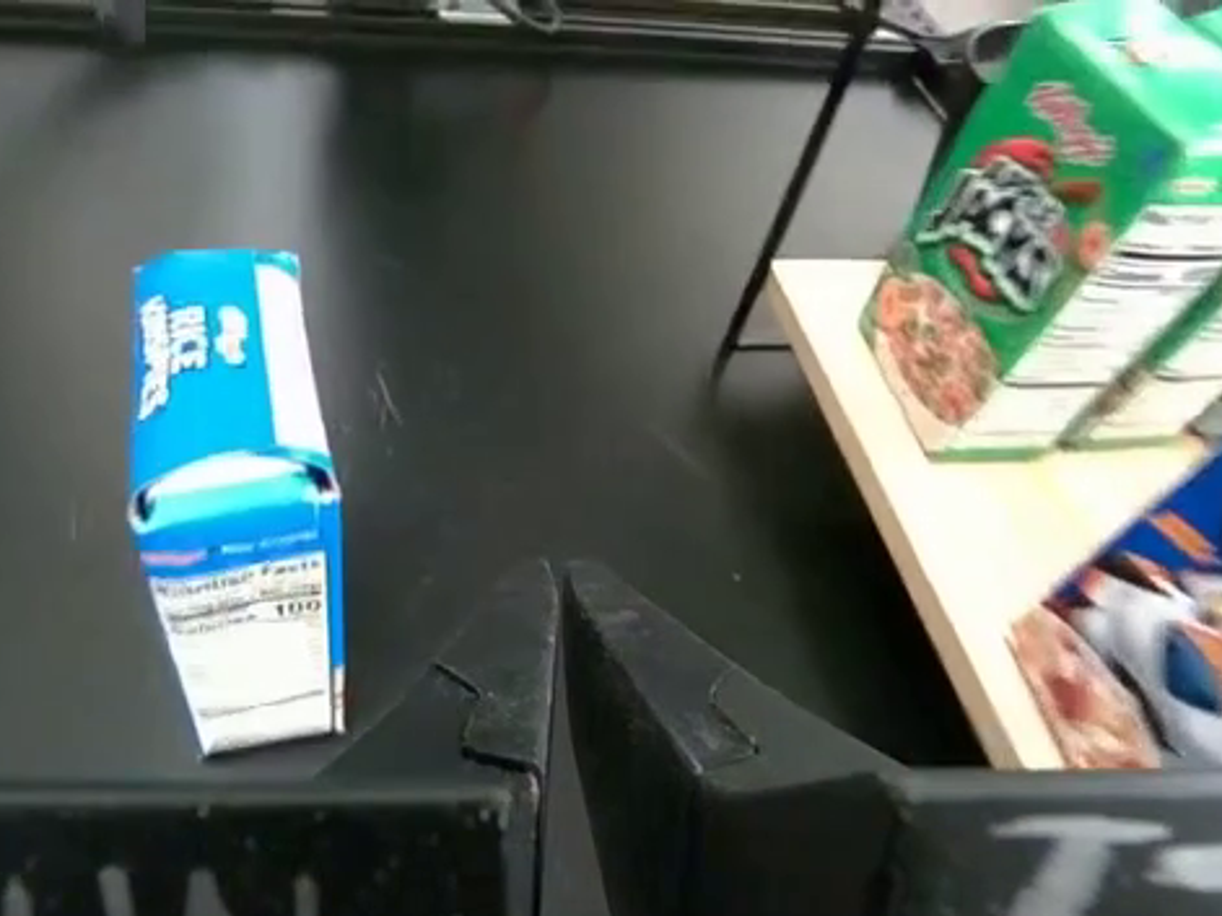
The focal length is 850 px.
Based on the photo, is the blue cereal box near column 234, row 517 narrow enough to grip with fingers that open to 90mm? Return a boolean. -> true
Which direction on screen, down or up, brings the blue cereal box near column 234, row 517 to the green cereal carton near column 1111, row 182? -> up
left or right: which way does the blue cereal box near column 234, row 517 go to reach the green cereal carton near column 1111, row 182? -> right
